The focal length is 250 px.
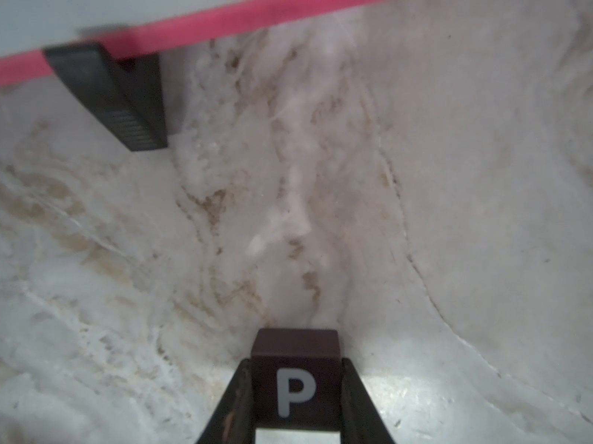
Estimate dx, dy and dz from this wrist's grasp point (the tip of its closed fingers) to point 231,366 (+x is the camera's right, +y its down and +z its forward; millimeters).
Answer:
(-27, 1, 5)

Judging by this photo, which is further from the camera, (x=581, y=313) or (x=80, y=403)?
(x=80, y=403)

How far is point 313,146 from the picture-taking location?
8.6cm

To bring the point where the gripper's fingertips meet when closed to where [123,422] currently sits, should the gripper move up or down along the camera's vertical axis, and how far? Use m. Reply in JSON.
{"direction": "down", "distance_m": 0.028}

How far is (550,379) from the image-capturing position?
89mm

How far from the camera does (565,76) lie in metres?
0.078

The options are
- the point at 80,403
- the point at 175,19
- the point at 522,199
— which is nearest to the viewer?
the point at 175,19

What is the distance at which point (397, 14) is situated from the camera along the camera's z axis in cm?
8.0

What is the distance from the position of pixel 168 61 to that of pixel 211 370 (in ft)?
0.355

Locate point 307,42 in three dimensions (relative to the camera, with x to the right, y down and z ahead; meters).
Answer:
(0.003, -0.054, 0.083)

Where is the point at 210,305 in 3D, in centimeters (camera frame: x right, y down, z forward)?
(-3.3, 3.1, 9.6)

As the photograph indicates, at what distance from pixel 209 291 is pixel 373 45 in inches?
3.86

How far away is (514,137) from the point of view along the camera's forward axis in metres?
0.081

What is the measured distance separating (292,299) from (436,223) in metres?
0.057

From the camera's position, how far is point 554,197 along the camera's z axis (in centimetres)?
8.2

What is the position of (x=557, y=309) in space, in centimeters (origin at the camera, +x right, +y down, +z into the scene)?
(9.3, 2.9, 8.6)

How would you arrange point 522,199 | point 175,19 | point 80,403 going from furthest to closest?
point 80,403
point 522,199
point 175,19

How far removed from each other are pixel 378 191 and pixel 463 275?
41mm

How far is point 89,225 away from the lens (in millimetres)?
96

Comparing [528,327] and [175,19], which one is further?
[528,327]

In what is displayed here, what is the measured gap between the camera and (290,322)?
9.4 cm

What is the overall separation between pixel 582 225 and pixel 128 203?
15.9 centimetres

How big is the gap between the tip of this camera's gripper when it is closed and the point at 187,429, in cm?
5.6

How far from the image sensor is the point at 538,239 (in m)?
0.084

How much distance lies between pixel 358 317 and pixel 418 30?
92 millimetres

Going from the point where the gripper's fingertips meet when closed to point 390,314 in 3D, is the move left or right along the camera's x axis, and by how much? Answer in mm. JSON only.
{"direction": "right", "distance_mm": 33}
